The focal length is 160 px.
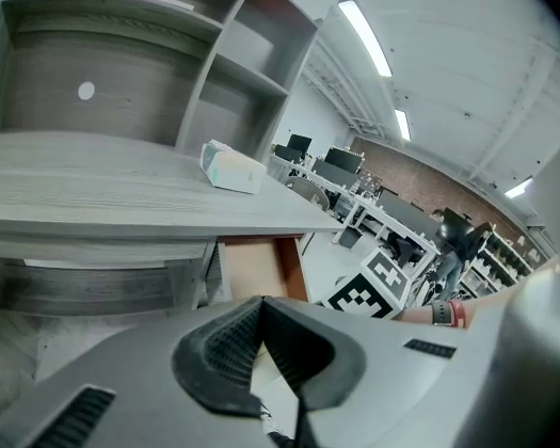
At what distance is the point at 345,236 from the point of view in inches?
96.94

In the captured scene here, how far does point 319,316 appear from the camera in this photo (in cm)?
8.0

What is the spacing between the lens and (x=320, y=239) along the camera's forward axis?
2.342 meters

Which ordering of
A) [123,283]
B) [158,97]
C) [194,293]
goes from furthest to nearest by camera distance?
[123,283]
[158,97]
[194,293]

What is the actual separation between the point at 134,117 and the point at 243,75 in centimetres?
32.9

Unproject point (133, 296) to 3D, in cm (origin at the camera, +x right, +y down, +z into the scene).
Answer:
(-44.1, 22.9, 35.2)

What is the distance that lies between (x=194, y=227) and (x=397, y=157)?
18.139ft

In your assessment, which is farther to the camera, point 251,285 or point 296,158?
point 296,158

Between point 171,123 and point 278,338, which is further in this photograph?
point 171,123

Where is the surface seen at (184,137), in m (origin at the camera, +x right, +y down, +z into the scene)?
(-0.231, -0.217, 0.324)

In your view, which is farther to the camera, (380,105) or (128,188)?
(380,105)

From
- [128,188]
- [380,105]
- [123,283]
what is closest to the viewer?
[128,188]

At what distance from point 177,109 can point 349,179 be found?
2.332 m

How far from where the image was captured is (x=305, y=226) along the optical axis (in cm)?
26.0

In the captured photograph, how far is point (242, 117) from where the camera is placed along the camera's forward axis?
487 millimetres

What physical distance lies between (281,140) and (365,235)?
308.1 centimetres

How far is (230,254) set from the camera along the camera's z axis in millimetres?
282

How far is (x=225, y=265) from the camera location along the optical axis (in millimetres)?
218

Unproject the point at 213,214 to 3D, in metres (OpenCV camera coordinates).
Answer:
(-0.072, -0.010, 0.165)

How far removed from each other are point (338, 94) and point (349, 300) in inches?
179.66

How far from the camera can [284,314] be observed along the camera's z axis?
0.085 metres

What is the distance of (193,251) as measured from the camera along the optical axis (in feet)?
0.641

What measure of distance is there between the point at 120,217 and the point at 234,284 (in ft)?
0.703
